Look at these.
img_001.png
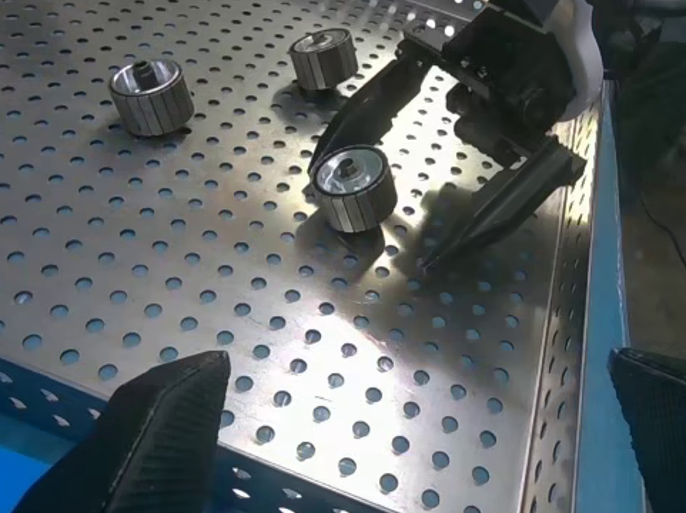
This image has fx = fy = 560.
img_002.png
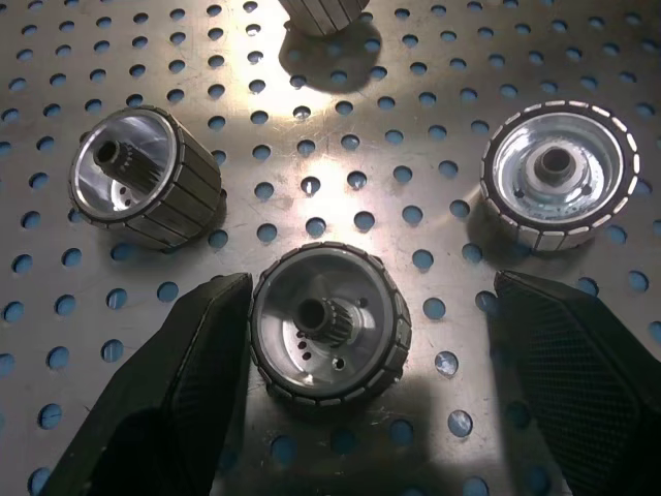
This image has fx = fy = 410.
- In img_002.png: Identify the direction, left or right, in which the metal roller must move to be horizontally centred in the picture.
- Right
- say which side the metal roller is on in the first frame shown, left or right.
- Left
